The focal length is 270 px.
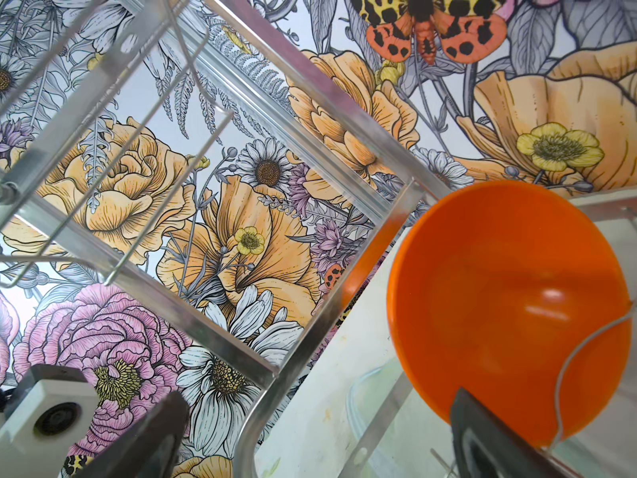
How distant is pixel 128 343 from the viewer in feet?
1.726

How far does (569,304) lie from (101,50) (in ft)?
2.557

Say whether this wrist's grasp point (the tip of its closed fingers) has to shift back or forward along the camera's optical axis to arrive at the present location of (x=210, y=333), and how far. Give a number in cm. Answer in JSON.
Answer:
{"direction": "forward", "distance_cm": 6.2}

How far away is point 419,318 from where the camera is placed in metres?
0.128

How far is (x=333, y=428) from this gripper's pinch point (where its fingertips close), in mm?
314

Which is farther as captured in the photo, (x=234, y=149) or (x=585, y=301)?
(x=234, y=149)

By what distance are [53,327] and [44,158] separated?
1.810 ft

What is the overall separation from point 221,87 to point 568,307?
63.6 cm

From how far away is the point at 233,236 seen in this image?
1.865 ft

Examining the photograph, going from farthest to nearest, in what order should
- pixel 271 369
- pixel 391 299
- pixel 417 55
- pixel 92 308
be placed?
1. pixel 92 308
2. pixel 417 55
3. pixel 271 369
4. pixel 391 299

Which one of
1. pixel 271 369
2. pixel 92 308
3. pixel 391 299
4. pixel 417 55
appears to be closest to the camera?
pixel 391 299

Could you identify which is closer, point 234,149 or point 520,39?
point 520,39

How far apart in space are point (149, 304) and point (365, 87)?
0.348 meters

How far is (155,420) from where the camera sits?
74mm

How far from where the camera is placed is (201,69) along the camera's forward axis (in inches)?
22.25

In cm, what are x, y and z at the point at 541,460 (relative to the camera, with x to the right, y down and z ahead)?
(5.1, 4.7, 5.9)

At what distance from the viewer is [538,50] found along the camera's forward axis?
0.212 meters

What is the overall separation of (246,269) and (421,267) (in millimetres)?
490

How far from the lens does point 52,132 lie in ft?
0.478

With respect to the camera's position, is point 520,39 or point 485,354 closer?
point 485,354

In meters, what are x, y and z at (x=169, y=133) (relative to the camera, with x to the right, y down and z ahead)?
(-0.305, -0.200, 0.553)

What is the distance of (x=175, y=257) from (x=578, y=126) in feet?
2.020

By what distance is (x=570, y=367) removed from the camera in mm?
126

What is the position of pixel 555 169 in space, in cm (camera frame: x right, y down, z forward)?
(24.1, -6.5, 27.9)

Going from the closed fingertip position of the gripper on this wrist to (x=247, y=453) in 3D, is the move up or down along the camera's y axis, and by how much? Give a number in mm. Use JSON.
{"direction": "down", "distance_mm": 70}

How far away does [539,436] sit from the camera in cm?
11.4

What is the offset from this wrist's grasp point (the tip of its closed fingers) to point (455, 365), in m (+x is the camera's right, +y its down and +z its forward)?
(0.069, 0.003, 0.037)
